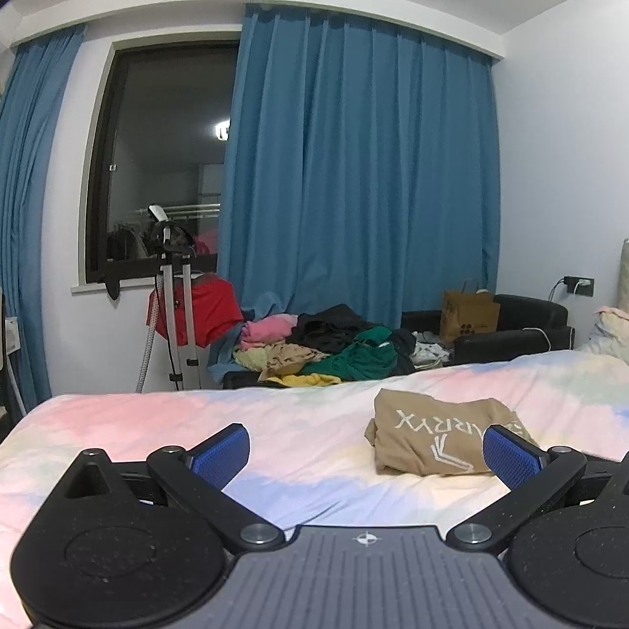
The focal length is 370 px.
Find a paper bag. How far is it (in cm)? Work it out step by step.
Location: (469, 315)
Endpoints: (440, 317), (498, 317)
Span in the image = 498 - 440 = 58 px
Actual span ≈ 31.7 cm
Depth = focal length × actual span / span in the image = 370 × 31.7 / 58 = 202.2 cm
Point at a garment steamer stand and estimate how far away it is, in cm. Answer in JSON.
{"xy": [171, 313], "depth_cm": 112.6}
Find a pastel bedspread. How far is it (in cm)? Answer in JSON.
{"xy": [291, 430], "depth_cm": 64.1}
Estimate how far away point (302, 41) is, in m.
1.473
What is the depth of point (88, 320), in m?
1.449
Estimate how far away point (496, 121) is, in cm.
198.2
